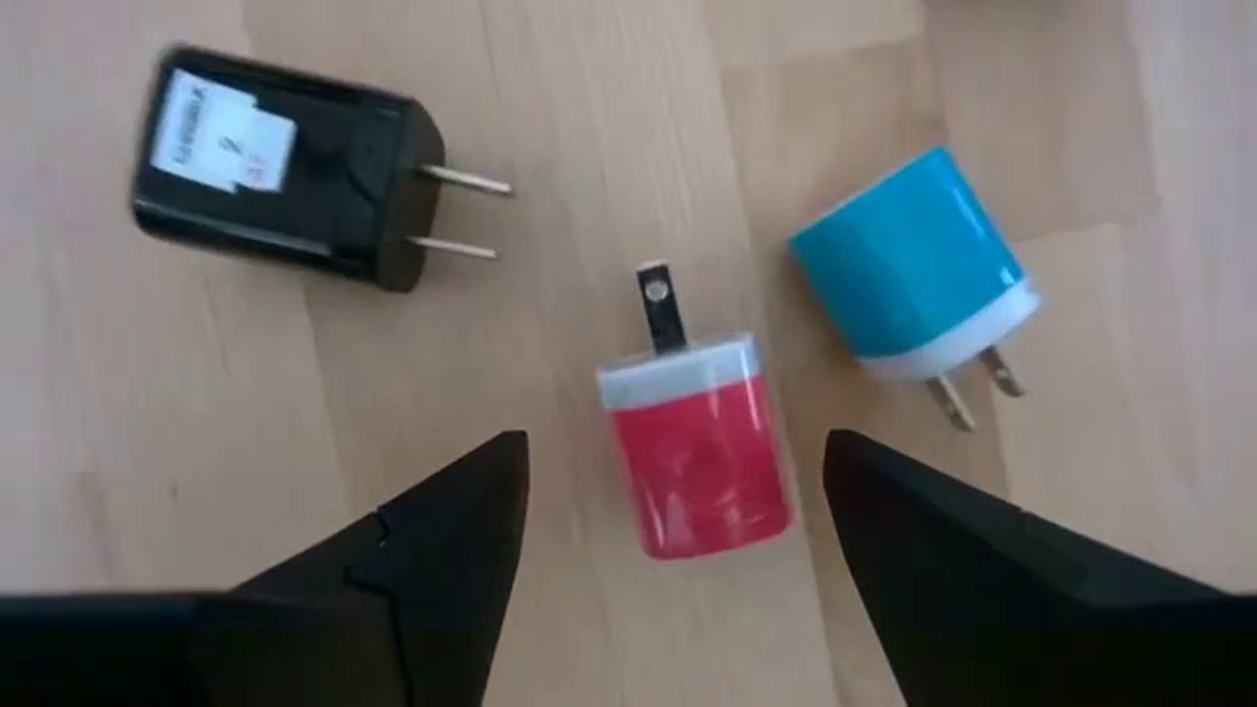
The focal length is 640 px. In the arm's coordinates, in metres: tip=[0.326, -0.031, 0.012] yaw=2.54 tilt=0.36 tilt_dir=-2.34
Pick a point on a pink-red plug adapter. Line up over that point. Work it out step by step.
Pink-red plug adapter: pixel (694, 442)
Where the gripper would land: (687, 458)
Offset right in the picture ≈ 0.001 m
Offset up in the picture ≈ 0.003 m
Picture right, in the arm's axes = (cos(yaw), sin(yaw)) = (cos(2.54), sin(2.54)) = (-0.824, 0.566)
Picture up, in the arm's axes = (-sin(yaw), cos(yaw)) = (-0.566, -0.824)
Move = offset right × picture right + offset up × picture up = 0.001 × (-0.824, 0.566) + 0.003 × (-0.566, -0.824) = (-0.003, -0.002) m
New position = tip + move = (0.326, -0.031) + (-0.003, -0.002) = (0.323, -0.033) m
Distance to move = √((-0.003)² + (-0.002)²) = 0.004 m
Lined up before the move (within 0.02 m)? 0.004 < 0.02, so yes
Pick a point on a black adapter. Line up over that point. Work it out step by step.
Black adapter: pixel (283, 167)
Where the gripper would land: (687, 458)
Offset right in the picture ≈ -0.063 m
Offset up in the picture ≈ 0.046 m
Picture right, in the arm's axes = (cos(yaw), sin(yaw)) = (cos(2.54), sin(2.54)) = (-0.824, 0.566)
Picture up, in the arm's axes = (-sin(yaw), cos(yaw)) = (-0.566, -0.824)
Move = offset right × picture right + offset up × picture up = -0.063 × (-0.824, 0.566) + 0.046 × (-0.566, -0.824) = (0.026, -0.074) m
New position = tip + move = (0.326, -0.031) + (0.026, -0.074) = (0.352, -0.105) m
Distance to move = √(0.026² + (-0.074)²) = 0.078 m
Lined up before the move (within 0.02 m)? 0.078 ≥ 0.02, so no
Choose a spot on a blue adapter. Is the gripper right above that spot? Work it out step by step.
Blue adapter: pixel (914, 266)
Where the gripper would land: (687, 458)
Offset right in the picture ≈ 0.039 m
Offset up in the picture ≈ 0.033 m
Picture right, in the arm's axes = (cos(yaw), sin(yaw)) = (cos(2.54), sin(2.54)) = (-0.824, 0.566)
Picture up, in the arm's axes = (-sin(yaw), cos(yaw)) = (-0.566, -0.824)
Move = offset right × picture right + offset up × picture up = 0.039 × (-0.824, 0.566) + 0.033 × (-0.566, -0.824) = (-0.051, -0.005) m
New position = tip + move = (0.326, -0.031) + (-0.051, -0.005) = (0.275, -0.036) m
Distance to move = √((-0.051)² + (-0.005)²) = 0.051 m
Lined up (within 0.02 m)? 0.051 ≥ 0.02, so no
